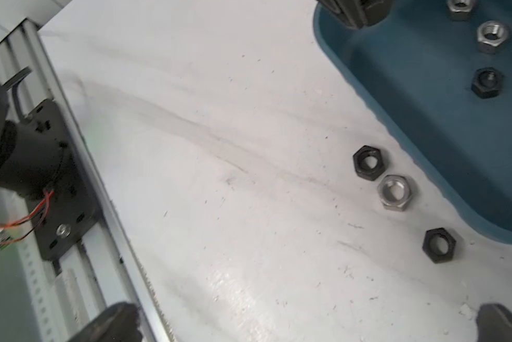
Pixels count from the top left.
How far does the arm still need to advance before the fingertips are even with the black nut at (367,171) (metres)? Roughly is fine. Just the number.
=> 0.17
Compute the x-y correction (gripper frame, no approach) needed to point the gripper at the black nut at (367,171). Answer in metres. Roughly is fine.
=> 0.05 right / 0.07 down
